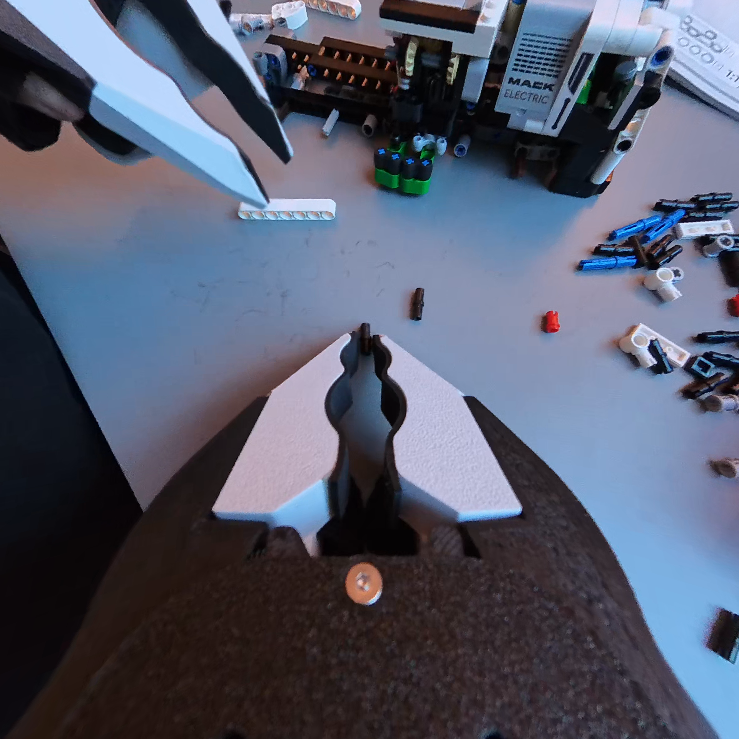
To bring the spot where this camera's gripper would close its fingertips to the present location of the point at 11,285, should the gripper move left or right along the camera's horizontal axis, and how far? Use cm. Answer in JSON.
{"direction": "left", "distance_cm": 20.7}

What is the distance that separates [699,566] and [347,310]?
0.18 metres

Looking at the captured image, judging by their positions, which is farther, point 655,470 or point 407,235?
point 407,235

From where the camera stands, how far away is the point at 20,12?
0.276 feet

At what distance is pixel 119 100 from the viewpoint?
0.10 metres

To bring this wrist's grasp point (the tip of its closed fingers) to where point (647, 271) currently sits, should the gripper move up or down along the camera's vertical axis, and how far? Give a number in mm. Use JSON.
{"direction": "up", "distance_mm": 34}

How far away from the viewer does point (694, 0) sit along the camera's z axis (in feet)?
0.61

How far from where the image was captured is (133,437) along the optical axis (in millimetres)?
151

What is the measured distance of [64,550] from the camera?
0.443 feet

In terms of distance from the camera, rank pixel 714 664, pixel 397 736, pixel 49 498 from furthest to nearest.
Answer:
1. pixel 49 498
2. pixel 714 664
3. pixel 397 736

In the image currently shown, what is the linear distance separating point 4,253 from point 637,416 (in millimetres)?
367

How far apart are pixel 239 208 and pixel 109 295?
3.44 inches

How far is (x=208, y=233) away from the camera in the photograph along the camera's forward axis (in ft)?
0.59

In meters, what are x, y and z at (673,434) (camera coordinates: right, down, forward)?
(0.132, 0.028, 0.135)

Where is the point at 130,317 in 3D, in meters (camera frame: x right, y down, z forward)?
(-0.130, -0.028, 0.168)

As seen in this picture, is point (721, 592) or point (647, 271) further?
point (647, 271)

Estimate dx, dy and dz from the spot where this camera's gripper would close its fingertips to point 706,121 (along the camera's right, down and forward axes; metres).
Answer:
(0.192, -0.126, 0.024)

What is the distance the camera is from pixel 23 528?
13.0 centimetres

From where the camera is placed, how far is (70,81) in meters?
0.09

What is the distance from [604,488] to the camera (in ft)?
0.43

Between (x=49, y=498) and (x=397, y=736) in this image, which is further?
(x=49, y=498)

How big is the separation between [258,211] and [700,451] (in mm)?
244

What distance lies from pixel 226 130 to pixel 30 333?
16.5 centimetres

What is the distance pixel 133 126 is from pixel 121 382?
113mm

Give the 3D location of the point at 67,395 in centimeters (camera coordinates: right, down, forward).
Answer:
(-15.4, 1.3, 15.8)

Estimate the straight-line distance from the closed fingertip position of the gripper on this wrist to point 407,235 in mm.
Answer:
65

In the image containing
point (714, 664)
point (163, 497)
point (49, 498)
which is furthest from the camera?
point (49, 498)
